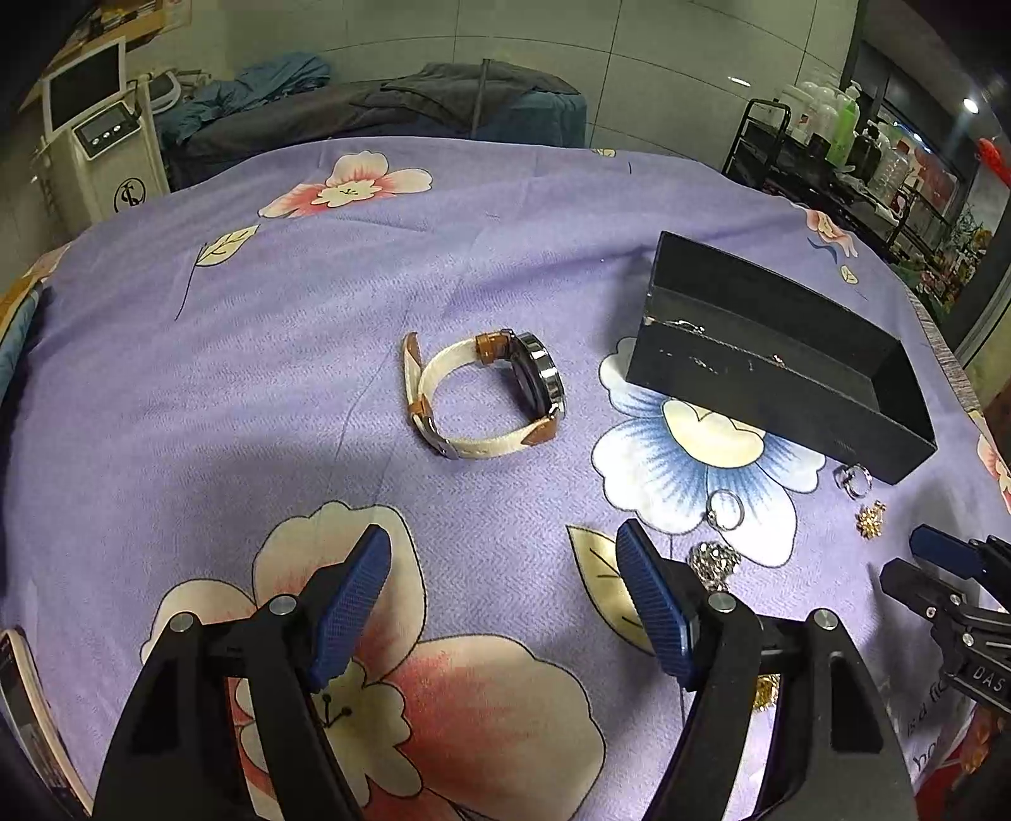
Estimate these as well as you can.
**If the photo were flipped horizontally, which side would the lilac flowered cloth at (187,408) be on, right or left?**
Right.

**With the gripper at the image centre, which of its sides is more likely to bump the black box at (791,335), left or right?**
Right.

